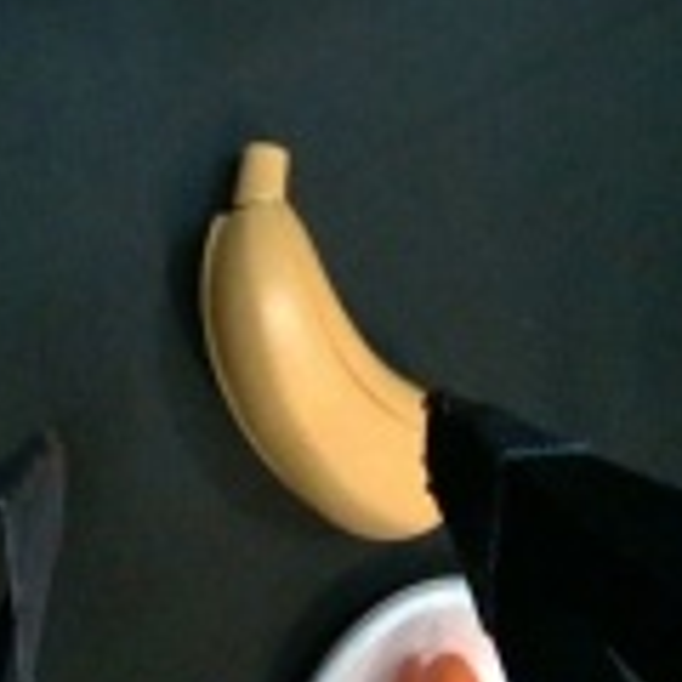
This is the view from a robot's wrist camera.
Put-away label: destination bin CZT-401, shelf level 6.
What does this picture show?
A yellow toy-like banana lies on a dark surface, with black gripper fingers at the edges and part of a white, rounded dish holding something orange-red at the bottom.
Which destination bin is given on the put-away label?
The destination bin is CZT-401.
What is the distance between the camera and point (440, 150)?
235 millimeters
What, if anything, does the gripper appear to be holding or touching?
One black finger overlaps the end of the yellow banana in view, but the banana isn't gripped between both fingers.
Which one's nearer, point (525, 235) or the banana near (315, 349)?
the banana near (315, 349)
